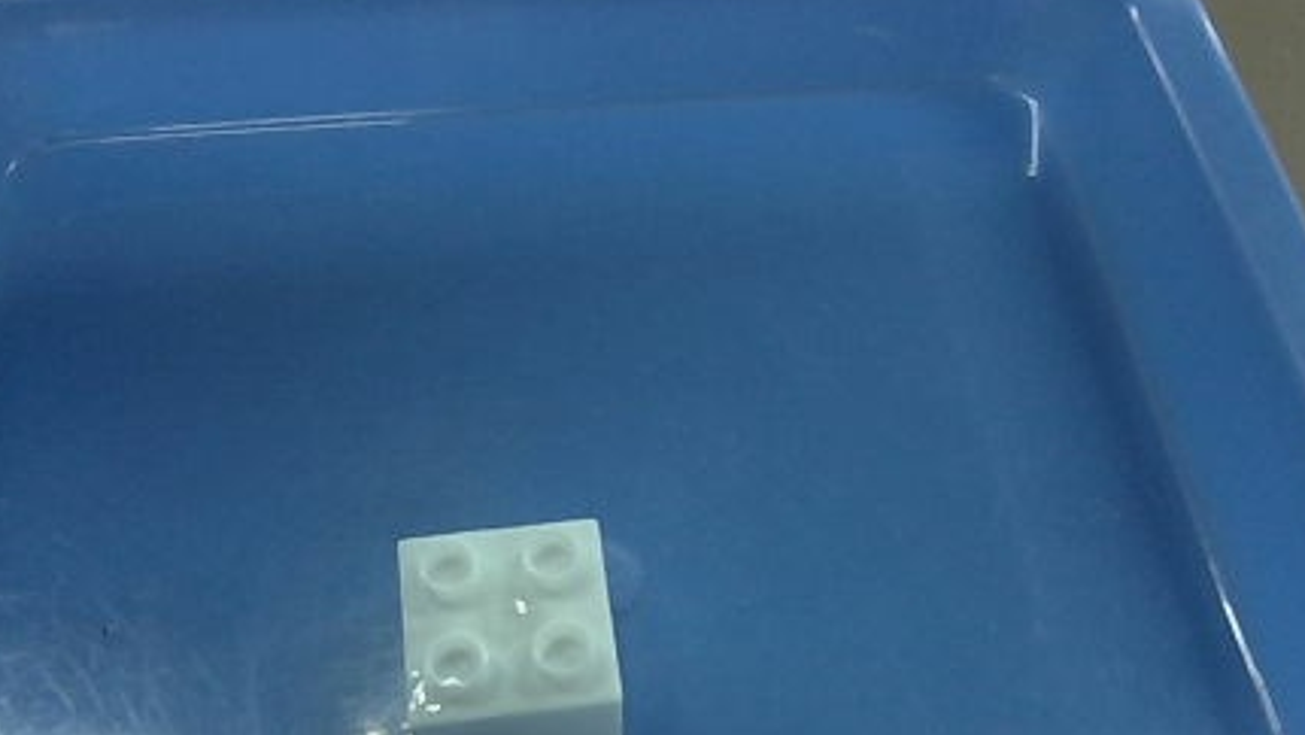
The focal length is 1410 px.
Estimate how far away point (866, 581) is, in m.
0.244
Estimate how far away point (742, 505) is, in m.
0.252
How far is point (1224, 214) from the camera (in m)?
0.252
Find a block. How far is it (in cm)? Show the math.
Pixel: (508, 605)
Edges: (406, 655), (611, 632)
Apparent span = sqrt((611 - 406)^2 + (655 - 632)^2) = 206 px
Physical span ≈ 3.1 cm
Depth = focal length * physical span / apparent span = 1410 * 3.1 / 206 = 21.2 cm
